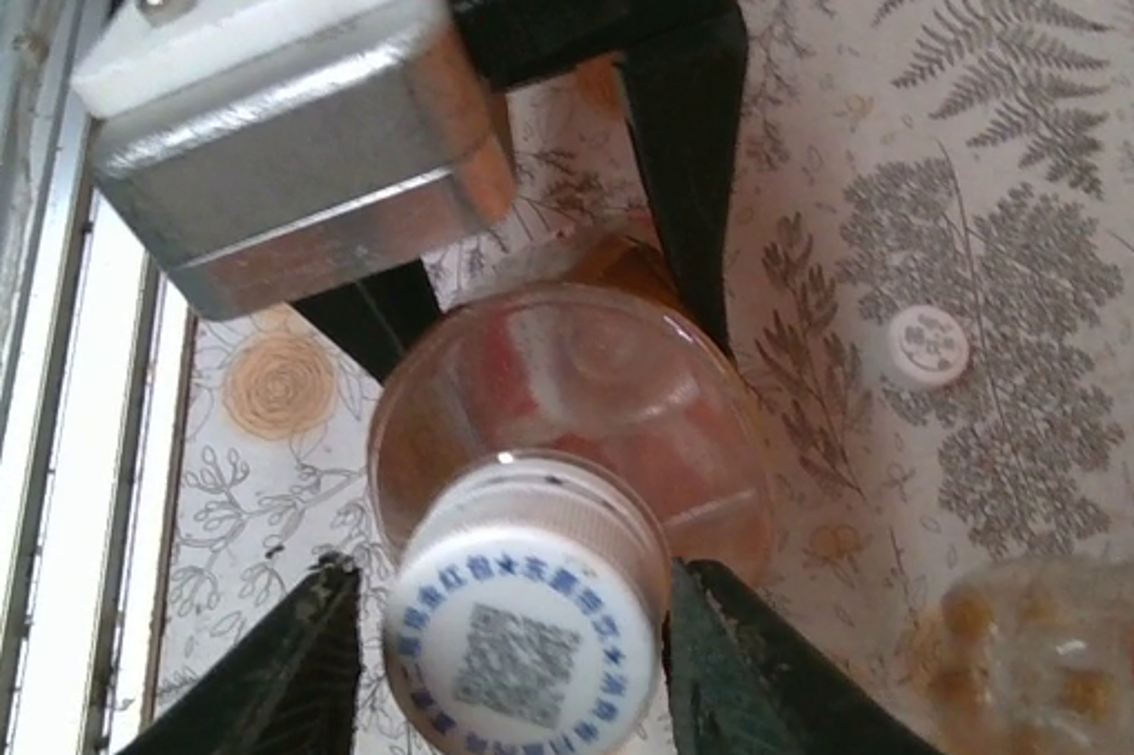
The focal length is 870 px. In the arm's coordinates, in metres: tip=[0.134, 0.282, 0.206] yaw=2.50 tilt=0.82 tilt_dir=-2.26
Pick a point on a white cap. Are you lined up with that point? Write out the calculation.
White cap: at (529, 595)
Going straight down, the gripper lands at: (513, 605)
Gap right in the picture ≈ 0.001 m
Gap up in the picture ≈ 0.001 m
Picture right, in the arm's axes = (cos(yaw), sin(yaw)) = (cos(2.50), sin(2.50)) = (-0.801, 0.598)
Picture up, in the arm's axes = (-sin(yaw), cos(yaw)) = (-0.598, -0.801)
Move = gap right · picture right + gap up · picture up = 0.001 · (-0.801, 0.598) + 0.001 · (-0.598, -0.801) = (-0.001, 0.000) m
New position = tip + move = (0.134, 0.282) + (-0.001, 0.000) = (0.133, 0.282) m
Distance to move = √((-0.001)² + 0.000²) = 0.001 m
Lined up (within 0.02 m)? 0.001 < 0.02, so yes
